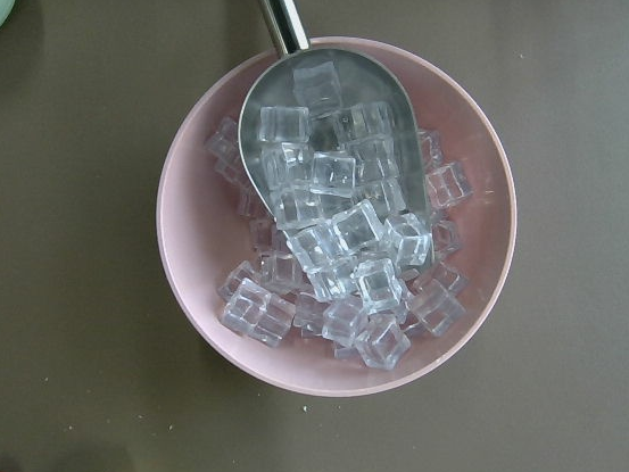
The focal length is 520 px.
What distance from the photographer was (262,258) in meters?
0.355

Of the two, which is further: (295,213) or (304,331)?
(304,331)

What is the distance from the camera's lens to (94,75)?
0.395 m

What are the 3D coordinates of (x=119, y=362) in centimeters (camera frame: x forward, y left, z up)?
(38.5, 14.3, -9.3)

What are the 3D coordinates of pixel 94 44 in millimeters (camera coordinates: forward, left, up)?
(396, 163, 142)

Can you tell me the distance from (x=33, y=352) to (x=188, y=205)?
0.590ft

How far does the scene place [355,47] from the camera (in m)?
0.293

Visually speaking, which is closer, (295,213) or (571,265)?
(295,213)

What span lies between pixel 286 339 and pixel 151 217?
0.141 m

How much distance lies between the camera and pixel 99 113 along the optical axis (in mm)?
394

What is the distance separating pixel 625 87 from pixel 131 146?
37.0 centimetres

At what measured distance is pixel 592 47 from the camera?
39.2 centimetres

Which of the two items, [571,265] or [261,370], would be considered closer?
[261,370]

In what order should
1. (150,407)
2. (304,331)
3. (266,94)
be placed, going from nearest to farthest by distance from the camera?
(266,94), (304,331), (150,407)

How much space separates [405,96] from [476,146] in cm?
6.4

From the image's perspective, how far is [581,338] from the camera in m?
0.382

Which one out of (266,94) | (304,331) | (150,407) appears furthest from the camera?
(150,407)

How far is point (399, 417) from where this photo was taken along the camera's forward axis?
1.250ft

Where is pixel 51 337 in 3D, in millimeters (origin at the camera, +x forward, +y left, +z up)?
(386, 193, -74)

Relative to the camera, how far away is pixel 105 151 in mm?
392

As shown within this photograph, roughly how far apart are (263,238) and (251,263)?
19mm

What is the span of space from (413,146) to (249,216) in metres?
0.133

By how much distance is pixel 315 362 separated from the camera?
32.6 centimetres
